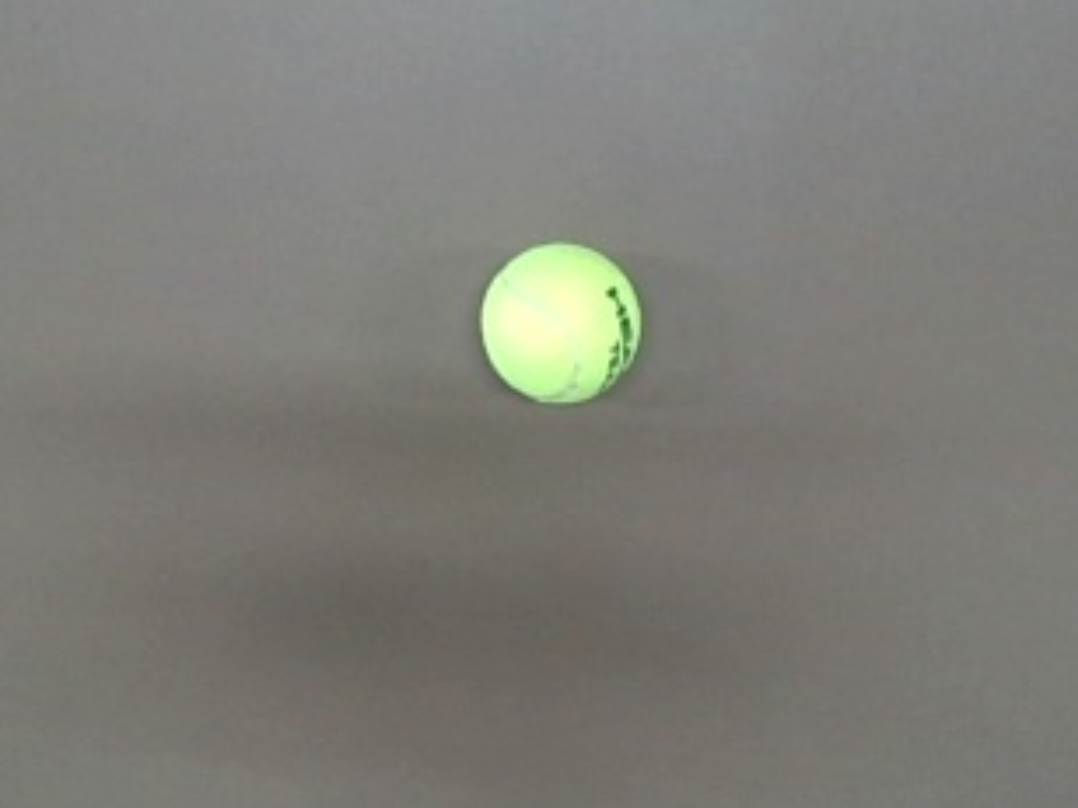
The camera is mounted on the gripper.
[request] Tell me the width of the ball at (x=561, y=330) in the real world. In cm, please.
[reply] 6.6 cm.
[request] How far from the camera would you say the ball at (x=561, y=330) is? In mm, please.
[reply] 545 mm.
